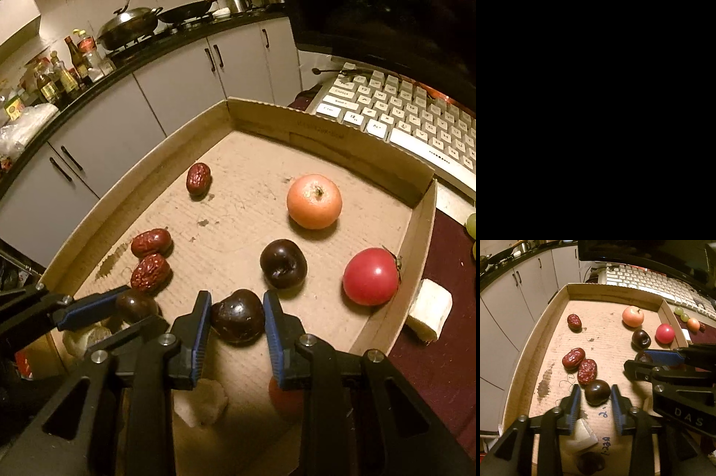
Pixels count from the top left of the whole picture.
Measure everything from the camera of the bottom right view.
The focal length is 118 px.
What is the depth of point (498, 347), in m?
0.646
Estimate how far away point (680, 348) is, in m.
0.111
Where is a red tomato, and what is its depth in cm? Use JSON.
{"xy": [665, 333], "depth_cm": 15.2}
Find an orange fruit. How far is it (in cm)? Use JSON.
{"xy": [633, 316], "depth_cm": 16.2}
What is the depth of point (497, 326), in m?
0.601
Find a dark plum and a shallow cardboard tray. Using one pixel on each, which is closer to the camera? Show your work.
Dark plum: pixel (597, 391), depth ~ 10.9 cm
Shallow cardboard tray: pixel (551, 308), depth ~ 16.5 cm
Depths: 10.9 < 16.5
Closer to the camera: dark plum
